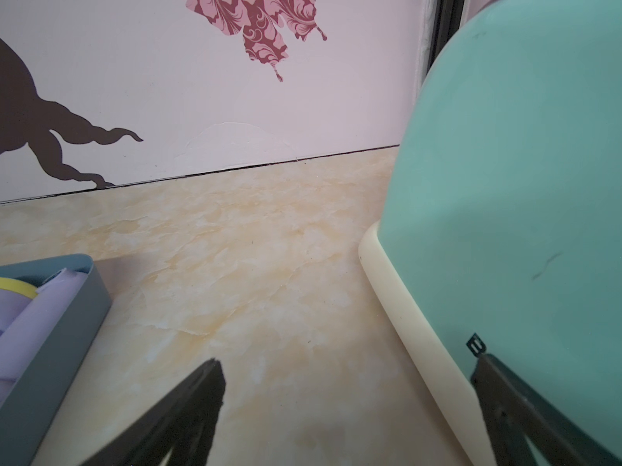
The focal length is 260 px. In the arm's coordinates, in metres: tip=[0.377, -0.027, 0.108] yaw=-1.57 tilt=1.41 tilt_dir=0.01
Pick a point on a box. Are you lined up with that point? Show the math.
Box: pixel (67, 335)
Going straight down, the gripper lands at: (356, 464)
Gap right in the image: about -0.205 m
Gap up in the image: about 0.059 m
Image right, in the arm's axes = (cos(yaw), sin(yaw)) = (cos(-1.57), sin(-1.57)) = (0.001, -1.000)
Image up, in the arm's axes = (-sin(yaw), cos(yaw)) = (1.000, 0.001)
Move = gap right * image right + gap up * image up = -0.205 * (0.001, -1.000) + 0.059 * (1.000, 0.001) = (0.059, 0.205) m
New position = tip + move = (0.377, -0.027) + (0.059, 0.205) = (0.436, 0.178) m
Distance to move = sqrt(0.059^2 + 0.205^2) = 0.213 m
Lined up (within 0.02 m)? 0.213 >= 0.02, so no
